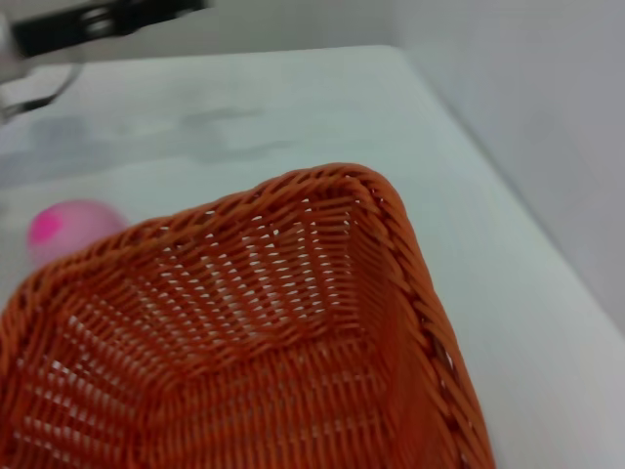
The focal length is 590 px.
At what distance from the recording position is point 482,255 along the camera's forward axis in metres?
0.464

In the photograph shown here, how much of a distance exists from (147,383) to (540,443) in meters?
0.235

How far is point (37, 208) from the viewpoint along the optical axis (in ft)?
1.642

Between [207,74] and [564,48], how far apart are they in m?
0.414

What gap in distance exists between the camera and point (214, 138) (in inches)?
23.10

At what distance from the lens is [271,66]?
0.702 meters

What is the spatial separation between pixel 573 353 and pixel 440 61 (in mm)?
331

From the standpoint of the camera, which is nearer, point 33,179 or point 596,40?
point 596,40

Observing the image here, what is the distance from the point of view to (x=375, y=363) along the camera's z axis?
37.3 cm

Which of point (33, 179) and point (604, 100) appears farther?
point (33, 179)

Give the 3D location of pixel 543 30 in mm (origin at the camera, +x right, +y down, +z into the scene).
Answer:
(157, -144, 419)

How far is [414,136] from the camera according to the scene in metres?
0.590

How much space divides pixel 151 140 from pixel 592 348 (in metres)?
0.428

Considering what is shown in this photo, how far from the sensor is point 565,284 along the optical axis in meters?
0.441

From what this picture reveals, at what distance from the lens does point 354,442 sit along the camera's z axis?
1.111 feet

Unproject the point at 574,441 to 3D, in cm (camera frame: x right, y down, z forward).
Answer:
(14.9, 12.0, 34.9)

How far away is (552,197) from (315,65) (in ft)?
1.167

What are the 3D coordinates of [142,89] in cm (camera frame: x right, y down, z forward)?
(-19.6, -16.2, 65.8)

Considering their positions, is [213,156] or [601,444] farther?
[213,156]

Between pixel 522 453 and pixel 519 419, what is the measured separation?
0.022 metres

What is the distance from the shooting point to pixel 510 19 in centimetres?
46.0
